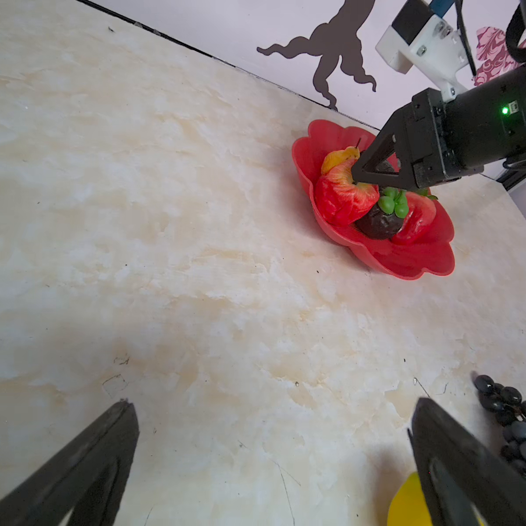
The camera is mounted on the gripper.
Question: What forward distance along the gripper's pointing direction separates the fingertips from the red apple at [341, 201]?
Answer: 259 millimetres

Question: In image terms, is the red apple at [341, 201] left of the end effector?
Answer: Nope

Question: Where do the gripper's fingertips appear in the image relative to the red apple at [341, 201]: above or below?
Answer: Below

